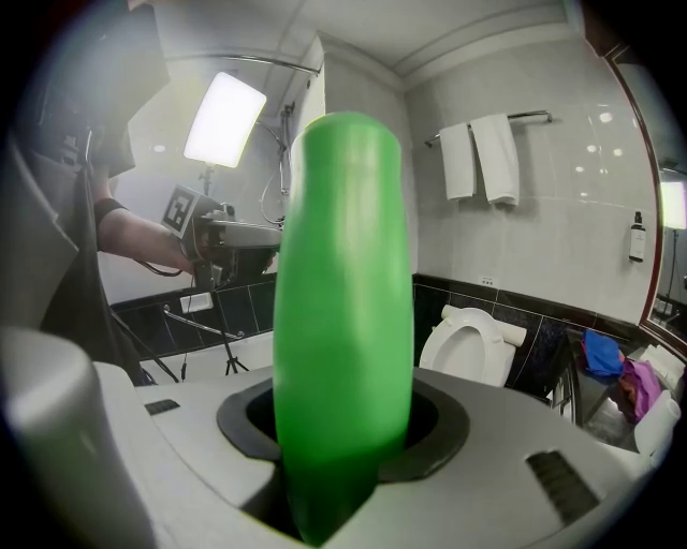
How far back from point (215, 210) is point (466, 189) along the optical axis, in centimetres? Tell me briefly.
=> The camera's distance to point (466, 189) is greater than its distance to point (215, 210) by 34.9 cm.
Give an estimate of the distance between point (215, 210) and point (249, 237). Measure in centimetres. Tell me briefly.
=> The distance of point (215, 210) from point (249, 237) is about 8.6 cm.
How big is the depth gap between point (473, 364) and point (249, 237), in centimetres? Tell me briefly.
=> Subtracting the depth of point (249, 237) from that of point (473, 364) gives 32.3 cm.
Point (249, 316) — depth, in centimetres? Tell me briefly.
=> Point (249, 316) appears at a camera distance of 117.1 cm.
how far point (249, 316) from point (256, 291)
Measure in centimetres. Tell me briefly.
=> The straight-line distance between point (249, 316) and point (256, 291) is 21.9 cm.
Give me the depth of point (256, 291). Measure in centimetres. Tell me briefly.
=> In camera coordinates, point (256, 291) has a depth of 117.4 cm.
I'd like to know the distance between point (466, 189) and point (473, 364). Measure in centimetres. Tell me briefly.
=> Point (466, 189) and point (473, 364) are 71.7 cm apart.
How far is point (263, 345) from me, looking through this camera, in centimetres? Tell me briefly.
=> From the viewpoint of this photo, point (263, 345) is 115.1 cm away.
